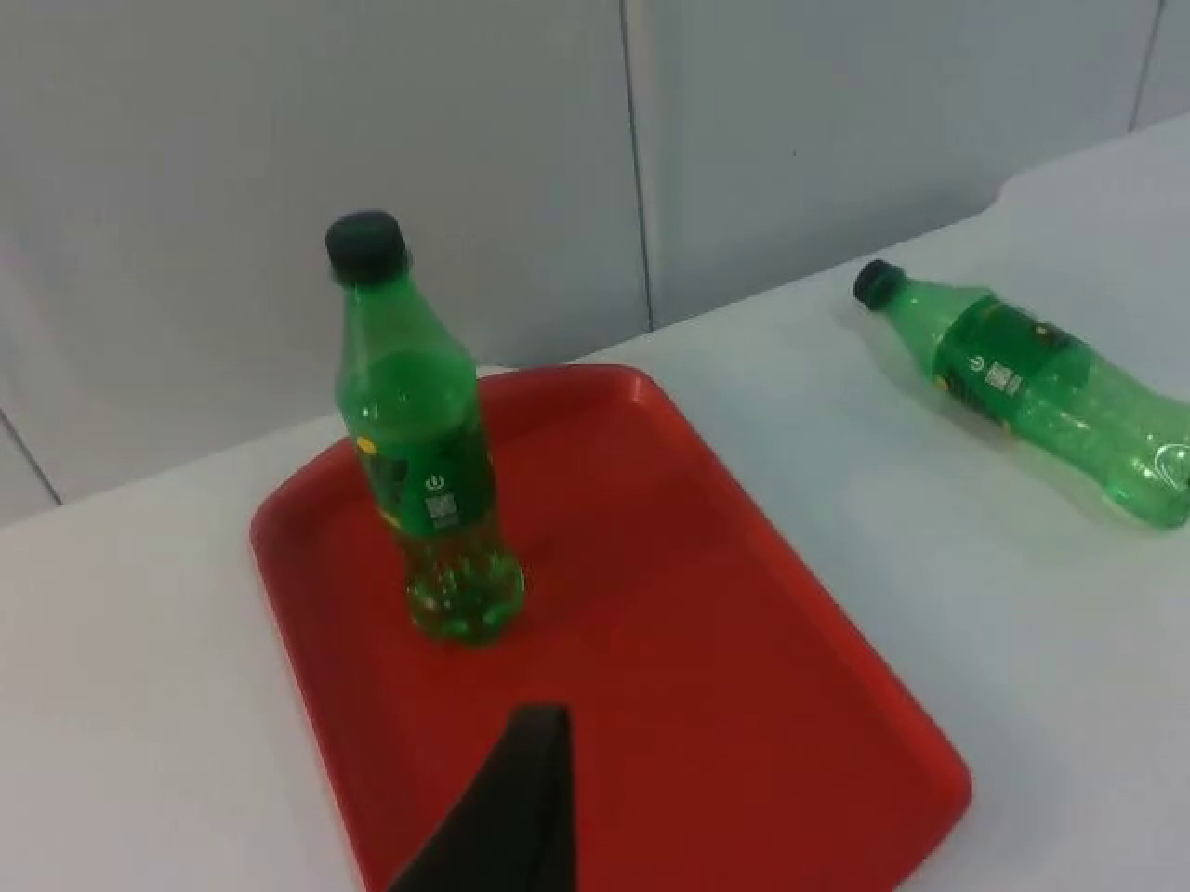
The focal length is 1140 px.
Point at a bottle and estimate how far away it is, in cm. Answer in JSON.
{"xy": [1006, 363], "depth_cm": 62.7}
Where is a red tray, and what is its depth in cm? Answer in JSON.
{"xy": [753, 753], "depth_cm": 52.8}
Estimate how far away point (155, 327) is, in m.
0.634
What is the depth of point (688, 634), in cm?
57.8
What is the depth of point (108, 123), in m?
0.552
